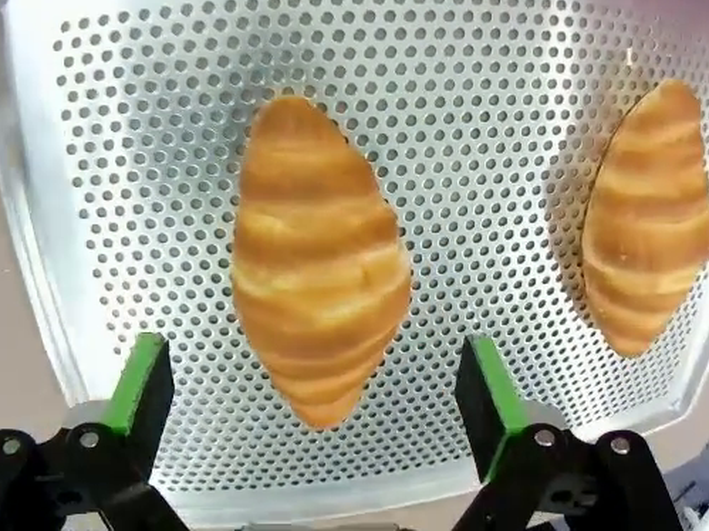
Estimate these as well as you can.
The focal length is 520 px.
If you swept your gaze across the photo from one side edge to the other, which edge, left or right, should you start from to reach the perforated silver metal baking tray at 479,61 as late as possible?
left
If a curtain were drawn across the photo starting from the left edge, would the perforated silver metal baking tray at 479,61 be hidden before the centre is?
no
